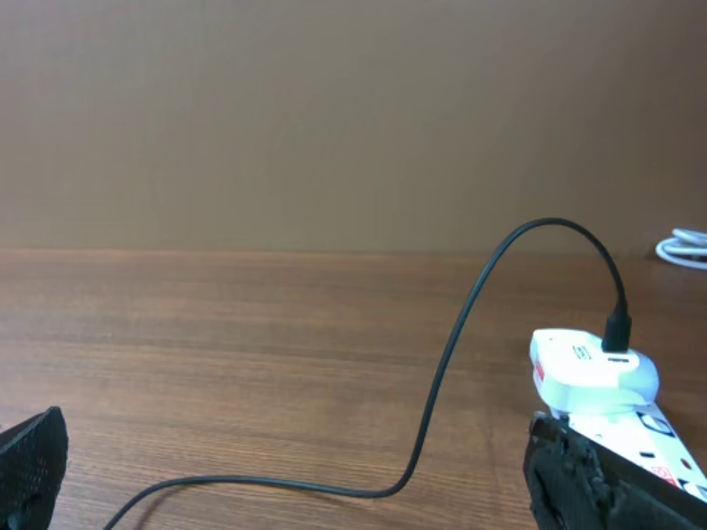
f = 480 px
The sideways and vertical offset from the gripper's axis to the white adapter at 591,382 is 185 mm right and 122 mm down.
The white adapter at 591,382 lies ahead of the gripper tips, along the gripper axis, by 172 mm.
